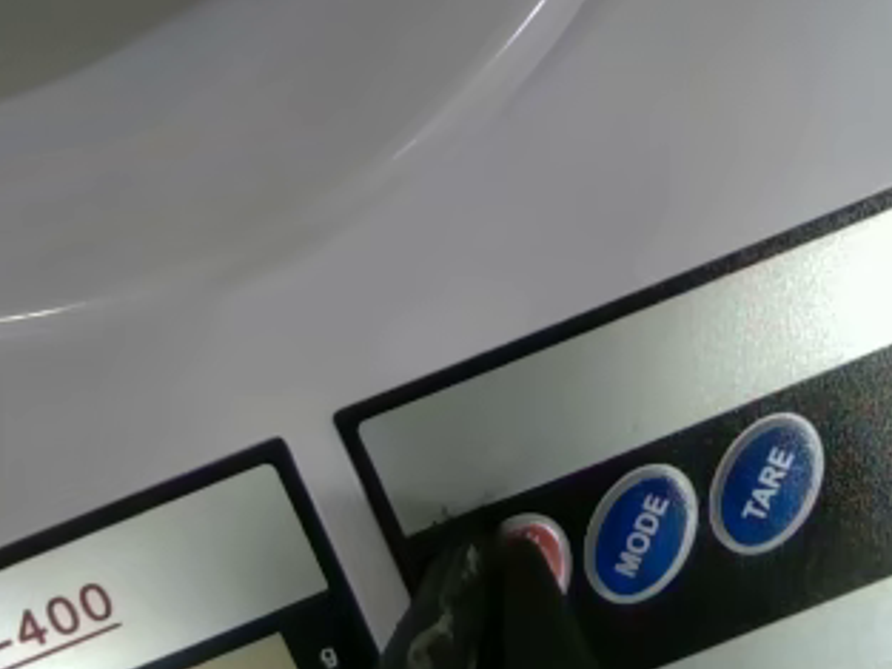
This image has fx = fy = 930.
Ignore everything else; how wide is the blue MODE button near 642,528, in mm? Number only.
11

